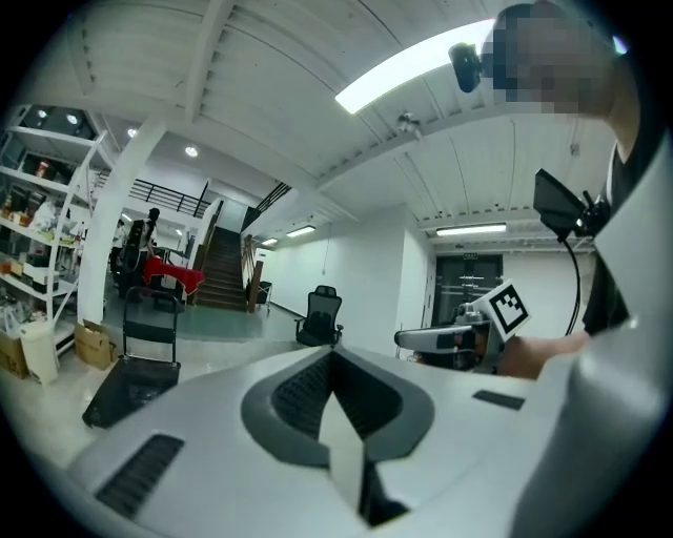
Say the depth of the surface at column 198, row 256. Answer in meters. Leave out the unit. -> 2.693
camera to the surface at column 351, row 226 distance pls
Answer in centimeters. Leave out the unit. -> 338.8
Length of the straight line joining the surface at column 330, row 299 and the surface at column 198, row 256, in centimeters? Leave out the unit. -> 285.6
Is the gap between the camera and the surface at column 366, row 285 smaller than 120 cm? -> Nope
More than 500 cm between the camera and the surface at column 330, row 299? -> Nope
